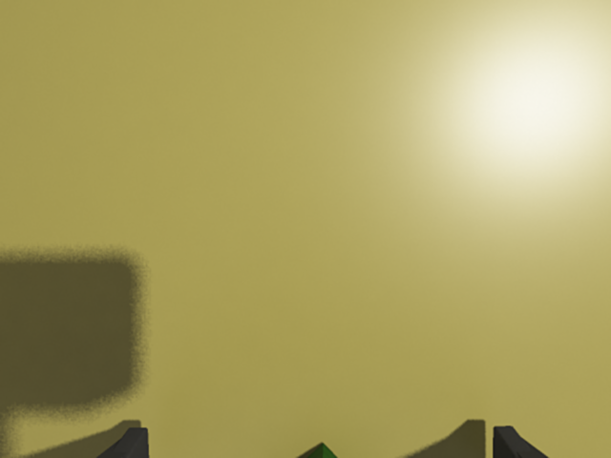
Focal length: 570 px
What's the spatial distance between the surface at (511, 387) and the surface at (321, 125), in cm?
~8.8cm
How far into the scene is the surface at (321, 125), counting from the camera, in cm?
~15.3cm
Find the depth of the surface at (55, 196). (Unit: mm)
~157mm
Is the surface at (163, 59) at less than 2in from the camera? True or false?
false
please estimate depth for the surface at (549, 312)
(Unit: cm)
~15.3cm
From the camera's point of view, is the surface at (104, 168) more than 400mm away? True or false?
false
